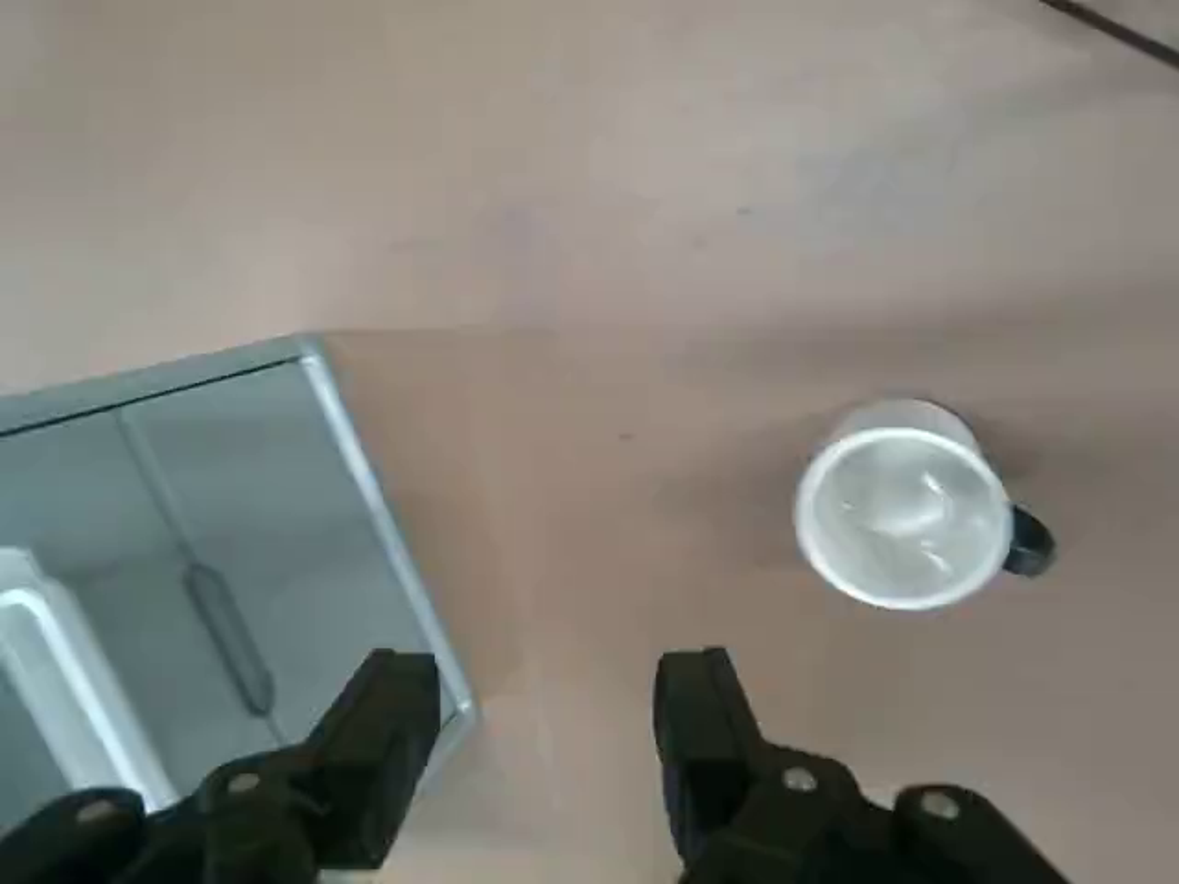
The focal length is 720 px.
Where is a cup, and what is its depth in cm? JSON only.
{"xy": [903, 516], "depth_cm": 42.6}
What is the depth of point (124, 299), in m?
0.622
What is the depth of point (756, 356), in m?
0.433
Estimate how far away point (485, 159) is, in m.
0.461
